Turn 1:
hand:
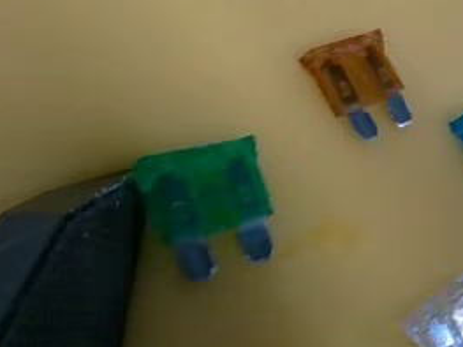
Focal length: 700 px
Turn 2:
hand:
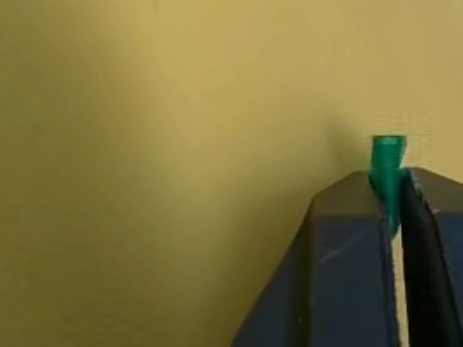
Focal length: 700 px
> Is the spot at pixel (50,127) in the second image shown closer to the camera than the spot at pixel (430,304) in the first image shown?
Yep
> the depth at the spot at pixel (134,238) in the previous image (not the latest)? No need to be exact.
4 inches
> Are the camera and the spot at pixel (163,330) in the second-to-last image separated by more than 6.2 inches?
Nope
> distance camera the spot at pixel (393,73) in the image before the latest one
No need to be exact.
5 inches
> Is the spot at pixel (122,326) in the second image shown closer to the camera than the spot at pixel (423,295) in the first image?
Yep
